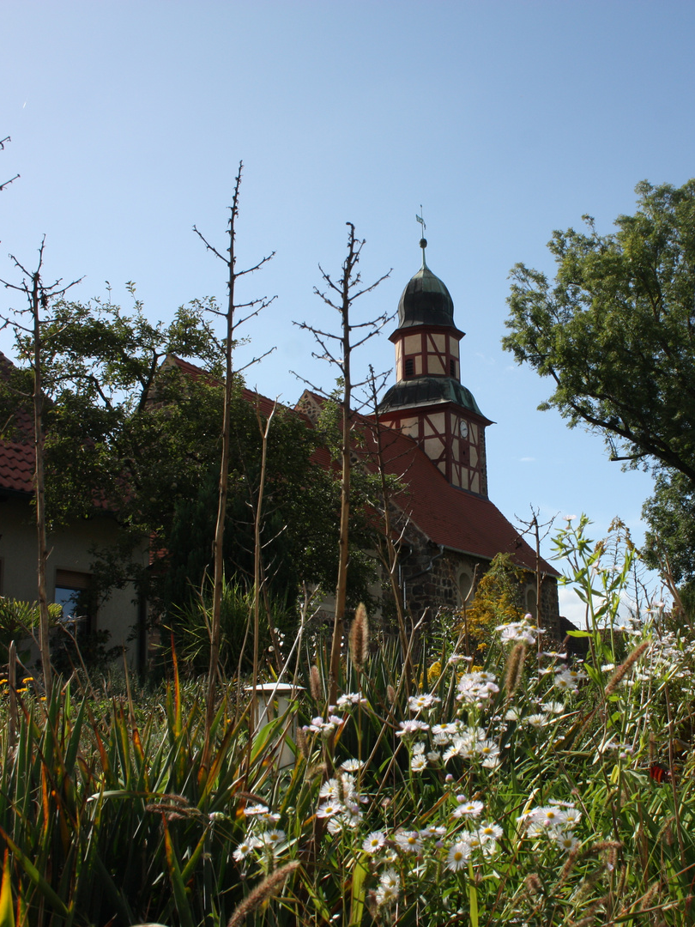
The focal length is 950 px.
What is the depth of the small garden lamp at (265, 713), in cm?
295.3
